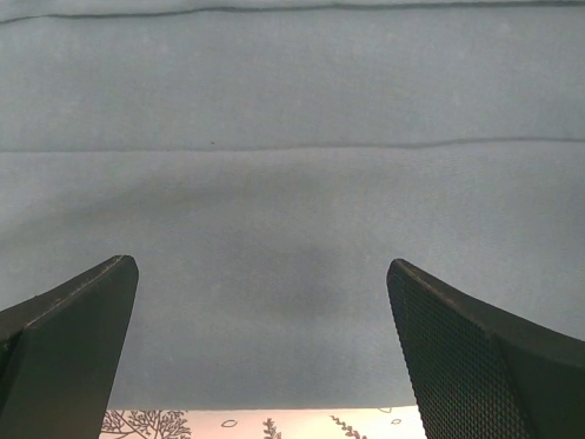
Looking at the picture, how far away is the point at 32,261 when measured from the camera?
0.19m

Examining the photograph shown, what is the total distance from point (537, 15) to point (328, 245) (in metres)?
0.13

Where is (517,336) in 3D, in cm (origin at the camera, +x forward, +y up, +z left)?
(8.6, -2.1, -4.1)

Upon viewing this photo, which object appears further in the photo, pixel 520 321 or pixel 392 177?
pixel 392 177

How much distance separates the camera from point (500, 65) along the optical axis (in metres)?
0.20

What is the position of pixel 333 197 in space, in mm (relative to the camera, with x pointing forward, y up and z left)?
(195, 9, -17)

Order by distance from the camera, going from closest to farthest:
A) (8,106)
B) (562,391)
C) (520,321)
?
(562,391) < (520,321) < (8,106)

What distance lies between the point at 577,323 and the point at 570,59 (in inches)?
4.40

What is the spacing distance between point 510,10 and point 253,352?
0.18 meters

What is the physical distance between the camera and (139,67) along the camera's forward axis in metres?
0.18

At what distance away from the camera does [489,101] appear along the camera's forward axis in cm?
19.6

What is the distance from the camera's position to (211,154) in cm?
18.9

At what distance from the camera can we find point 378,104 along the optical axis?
19.3cm

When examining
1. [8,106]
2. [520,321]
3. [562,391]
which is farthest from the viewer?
[8,106]

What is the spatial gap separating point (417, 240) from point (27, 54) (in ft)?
0.59

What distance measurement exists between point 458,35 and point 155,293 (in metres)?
0.17

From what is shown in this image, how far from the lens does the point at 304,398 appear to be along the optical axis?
7.93 inches

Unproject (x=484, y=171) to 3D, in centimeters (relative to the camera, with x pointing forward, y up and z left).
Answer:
(19.8, 2.0, -8.0)

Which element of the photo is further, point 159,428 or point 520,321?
point 159,428

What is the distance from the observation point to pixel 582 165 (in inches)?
7.89

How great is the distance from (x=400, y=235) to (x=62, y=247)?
143 mm

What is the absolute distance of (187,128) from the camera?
188 millimetres

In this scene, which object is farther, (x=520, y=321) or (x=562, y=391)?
(x=520, y=321)
